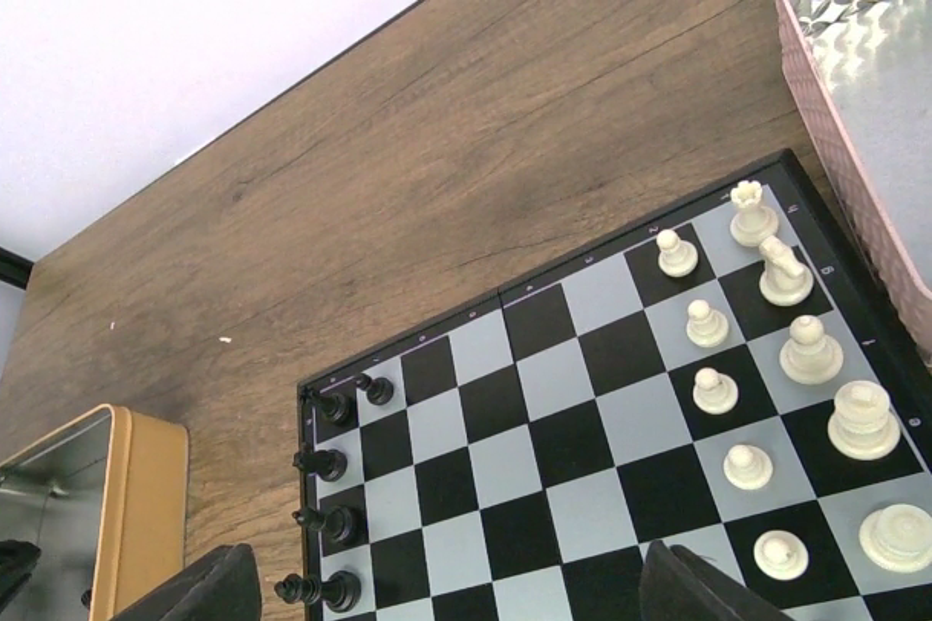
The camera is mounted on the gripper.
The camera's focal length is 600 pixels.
Is the tiny black pawn @ (378, 389) located on the left relative to the gripper in this image? (Y/N)

Y

Is the closest approach of the TCP's axis to the board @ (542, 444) within 40 millimeters? (Y/N)

N

Distance the end effector must still advance to draw even with the tiny black pawn @ (378, 389) (millimetres)? Tell me briefly.

Something like 209 millimeters.

Checking: how far is the board from my camera right now (millimetres)? Tell me briefly.

Estimated at 264 millimeters.

